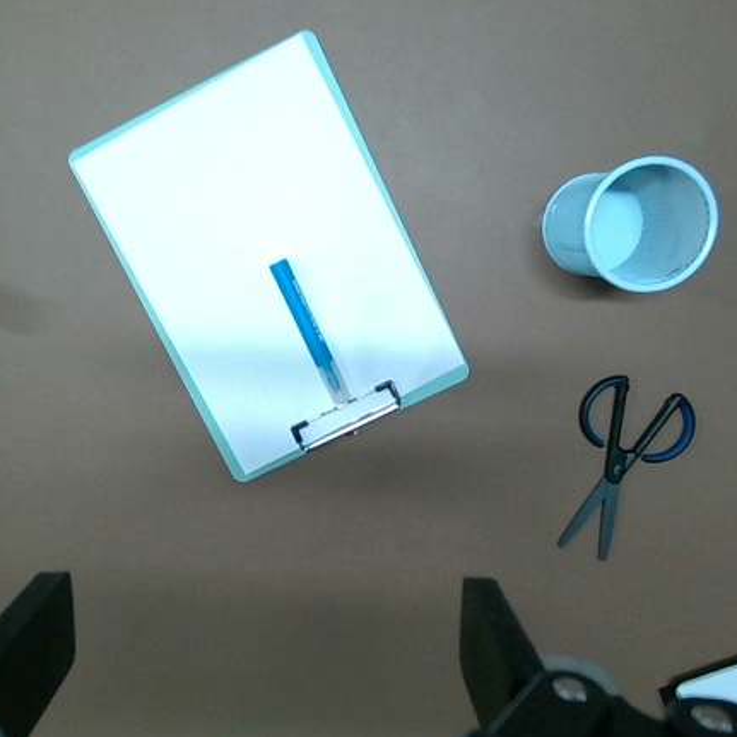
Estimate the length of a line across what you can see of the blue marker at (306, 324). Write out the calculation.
Real span ≈ 13.0 cm
Endpoints: (277, 261), (343, 402)
Span in pixels = √((343 − 277)² + (402 − 261)²) = 156 px
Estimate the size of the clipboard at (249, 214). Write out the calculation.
Real span ≈ 30.9 cm
Endpoints: (187, 90), (357, 430)
Span in pixels = √((357 − 187)² + (430 − 90)²) = 380 px
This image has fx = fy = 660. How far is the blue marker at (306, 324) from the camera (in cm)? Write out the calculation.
Distance from the camera = focal length × real span ÷ span in pixels = 660 × 13.0 ÷ 156 = 55.0 cm
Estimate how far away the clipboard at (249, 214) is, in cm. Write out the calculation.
Distance from the camera = focal length × real span ÷ span in pixels = 660 × 30.9 ÷ 380 = 53.7 cm
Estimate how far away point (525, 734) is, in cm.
9.4
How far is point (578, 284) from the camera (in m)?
0.544
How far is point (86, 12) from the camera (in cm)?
52.0
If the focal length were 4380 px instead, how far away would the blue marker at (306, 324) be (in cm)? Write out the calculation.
Distance from the camera = focal length × real span ÷ span in pixels = 4380 × 13.0 ÷ 156 = 365.0 cm
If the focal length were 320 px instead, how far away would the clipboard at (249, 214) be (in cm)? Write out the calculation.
Distance from the camera = focal length × real span ÷ span in pixels = 320 × 30.9 ÷ 380 = 26.0 cm
